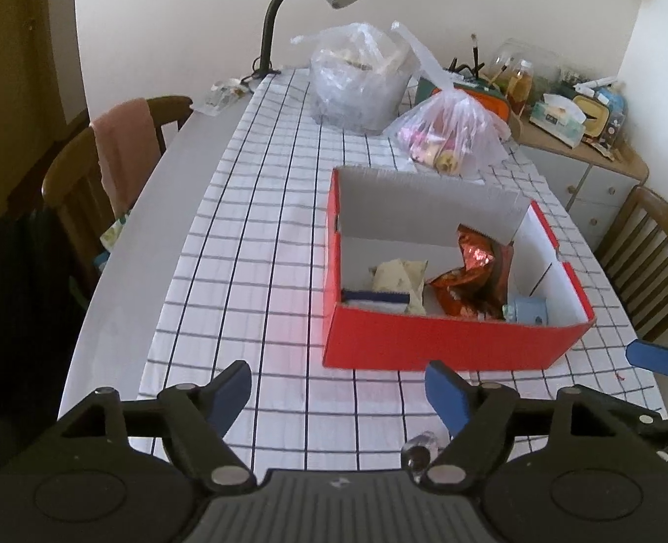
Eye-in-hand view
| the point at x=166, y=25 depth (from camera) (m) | 0.797 |
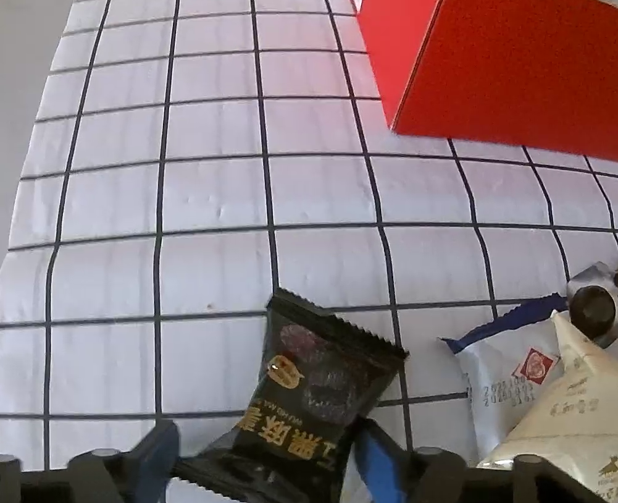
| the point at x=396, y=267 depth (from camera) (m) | 0.189 |
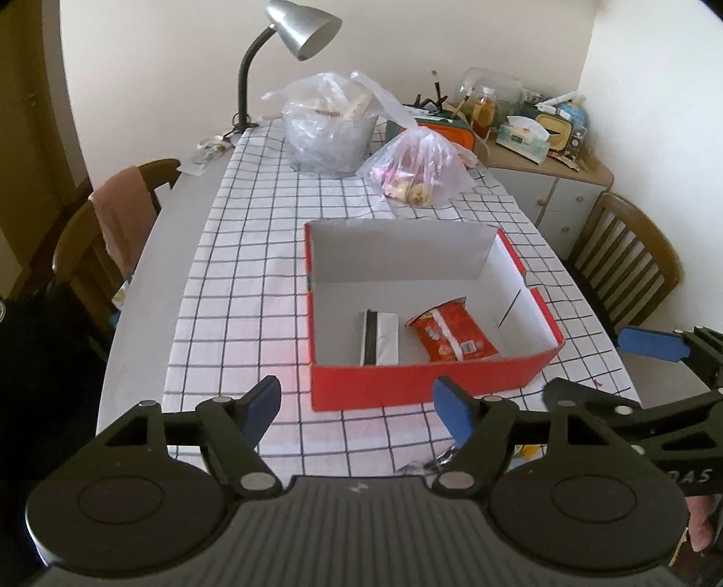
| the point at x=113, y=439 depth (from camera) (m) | 0.065 |
